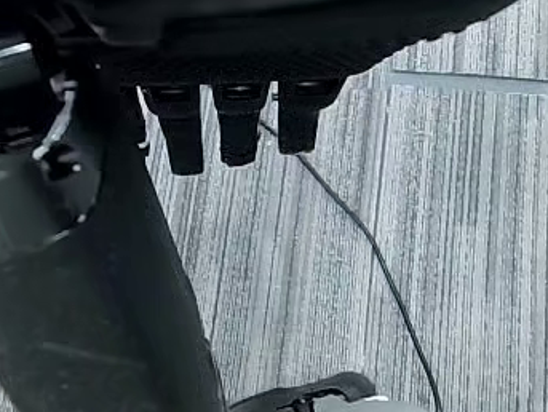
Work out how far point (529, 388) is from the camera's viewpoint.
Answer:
22.6 inches.
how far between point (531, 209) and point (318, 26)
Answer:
24.7 inches.
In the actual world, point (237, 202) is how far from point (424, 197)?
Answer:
8.7 inches.
